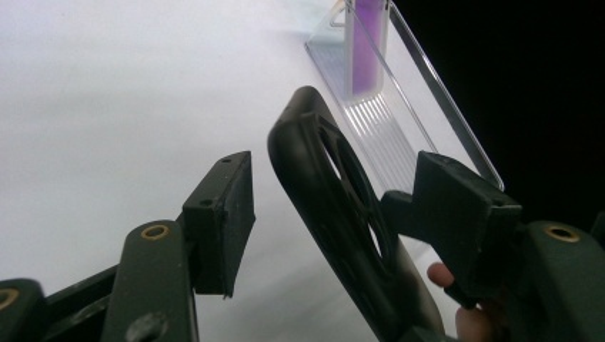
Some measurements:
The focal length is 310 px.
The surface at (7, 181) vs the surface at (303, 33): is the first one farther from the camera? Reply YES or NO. NO
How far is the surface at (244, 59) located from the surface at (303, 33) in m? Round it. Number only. 0.10
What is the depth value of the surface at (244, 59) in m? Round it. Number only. 0.30
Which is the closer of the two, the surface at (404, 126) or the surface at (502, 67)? surface at (404, 126)
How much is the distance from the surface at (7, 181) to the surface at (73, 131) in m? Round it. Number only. 0.04
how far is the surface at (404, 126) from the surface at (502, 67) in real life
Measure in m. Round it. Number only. 0.48
